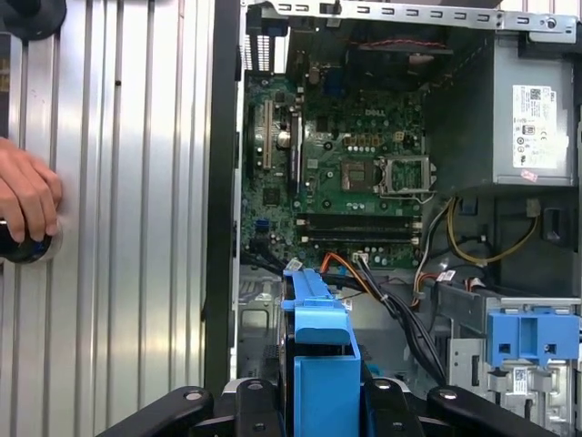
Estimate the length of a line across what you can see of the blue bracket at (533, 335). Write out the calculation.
Physical size ≈ 4.8 cm
Edge pixels: (533, 309), (533, 362)
Size in pixels = 362 - 309 = 53 px
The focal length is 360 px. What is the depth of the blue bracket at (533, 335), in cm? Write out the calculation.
Distance = focal length × physical size / size in pixels = 360 × 4.8 / 53 = 32.6 cm
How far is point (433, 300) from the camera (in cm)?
40.7
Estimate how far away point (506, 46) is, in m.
0.334
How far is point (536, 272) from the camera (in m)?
0.393
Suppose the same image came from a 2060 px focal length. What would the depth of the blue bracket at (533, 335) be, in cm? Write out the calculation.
Distance = focal length × physical size / size in pixels = 2060 × 4.8 / 53 = 186.6 cm
